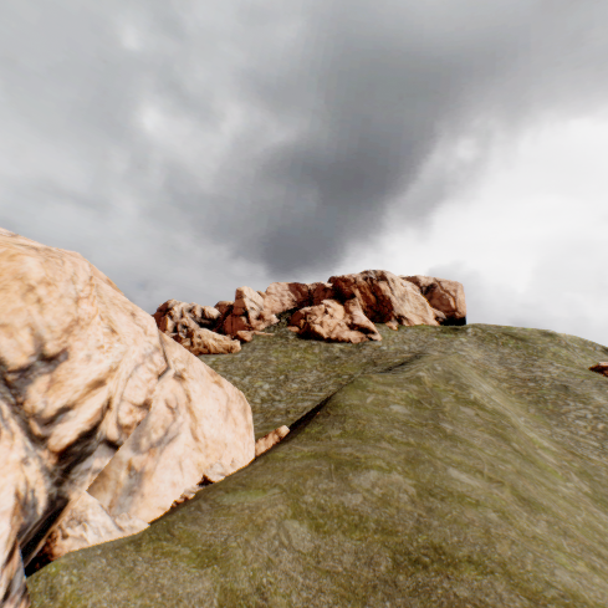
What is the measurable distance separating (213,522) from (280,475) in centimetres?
331

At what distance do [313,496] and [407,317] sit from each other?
58263 millimetres

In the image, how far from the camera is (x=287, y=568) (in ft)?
33.6

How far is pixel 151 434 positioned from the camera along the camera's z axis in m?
14.3

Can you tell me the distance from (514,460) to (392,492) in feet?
29.8

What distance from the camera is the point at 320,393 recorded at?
1528 inches

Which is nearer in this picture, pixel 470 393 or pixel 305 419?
pixel 305 419

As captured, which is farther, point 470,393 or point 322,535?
point 470,393

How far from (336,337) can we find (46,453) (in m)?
51.5

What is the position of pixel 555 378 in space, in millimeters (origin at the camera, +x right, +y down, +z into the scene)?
(27620, 8194, 44070)

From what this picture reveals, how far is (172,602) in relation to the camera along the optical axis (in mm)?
8844

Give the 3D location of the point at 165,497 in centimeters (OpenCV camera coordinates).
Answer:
(-471, 662, 1408)

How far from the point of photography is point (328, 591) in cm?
976

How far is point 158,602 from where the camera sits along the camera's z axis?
8814 mm

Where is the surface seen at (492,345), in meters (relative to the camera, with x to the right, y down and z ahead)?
(28.35, 6.15, 59.88)

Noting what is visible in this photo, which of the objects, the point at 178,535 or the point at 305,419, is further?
the point at 305,419

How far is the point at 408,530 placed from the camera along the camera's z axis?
38.5ft

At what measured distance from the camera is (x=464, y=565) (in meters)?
10.3

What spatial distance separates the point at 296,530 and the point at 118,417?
19.3 ft

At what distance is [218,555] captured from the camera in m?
10.3

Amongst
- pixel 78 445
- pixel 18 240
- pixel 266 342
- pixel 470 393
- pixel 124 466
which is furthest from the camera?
pixel 266 342

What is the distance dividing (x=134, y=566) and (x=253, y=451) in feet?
37.6

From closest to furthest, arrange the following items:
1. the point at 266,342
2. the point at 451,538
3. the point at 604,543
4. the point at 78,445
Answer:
1. the point at 78,445
2. the point at 451,538
3. the point at 604,543
4. the point at 266,342
